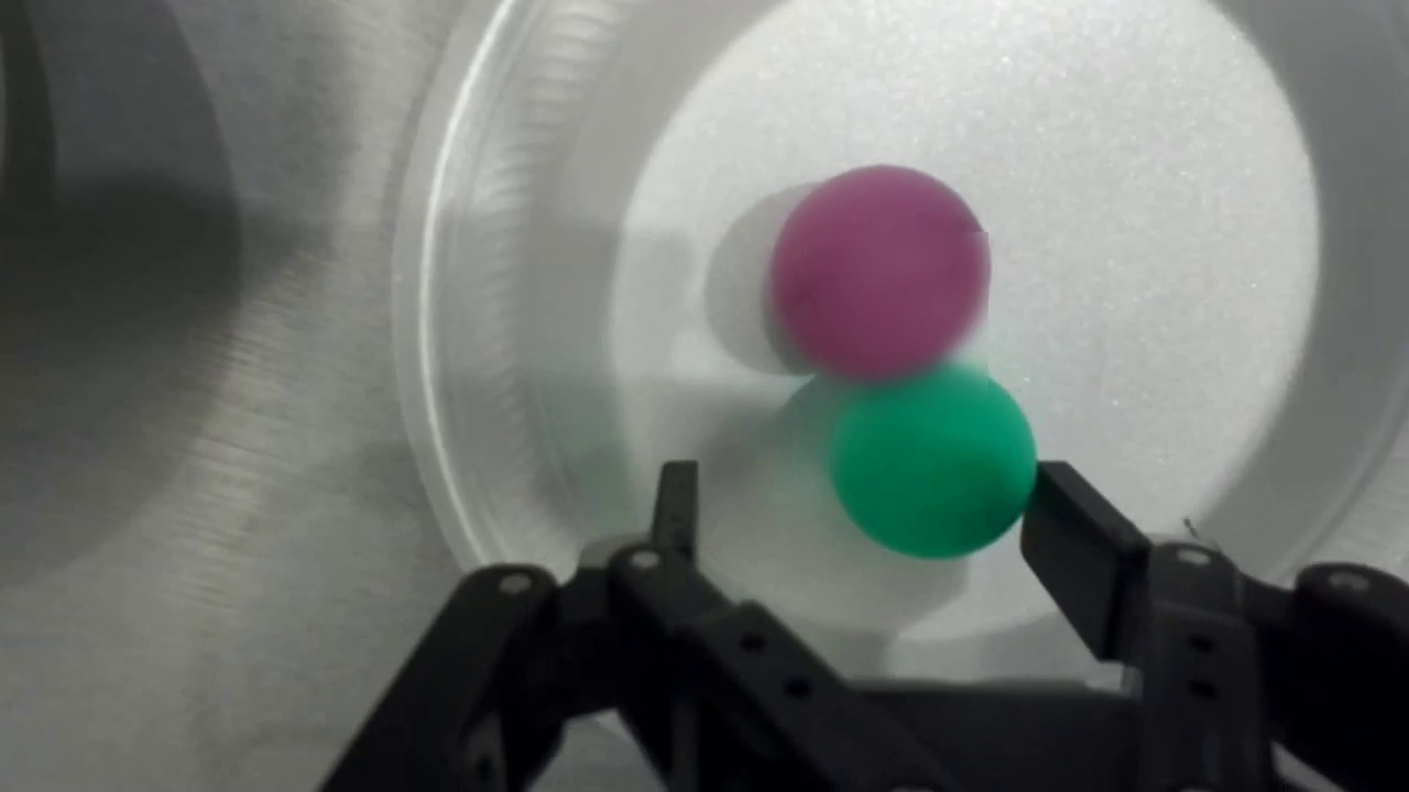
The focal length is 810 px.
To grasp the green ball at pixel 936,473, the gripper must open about 39 mm.
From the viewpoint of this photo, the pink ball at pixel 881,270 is 139 mm away.
